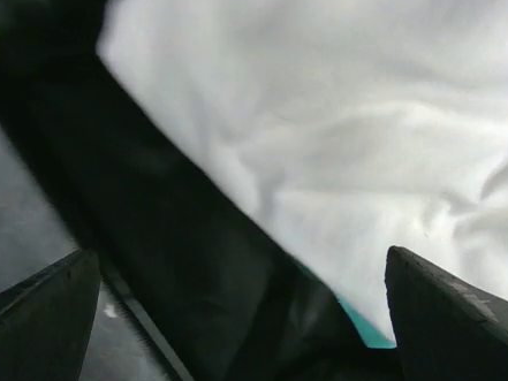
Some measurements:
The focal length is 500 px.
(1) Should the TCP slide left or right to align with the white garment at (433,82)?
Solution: right
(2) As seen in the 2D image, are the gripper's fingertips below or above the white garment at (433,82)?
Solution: below
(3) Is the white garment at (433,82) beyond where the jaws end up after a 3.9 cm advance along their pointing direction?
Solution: yep
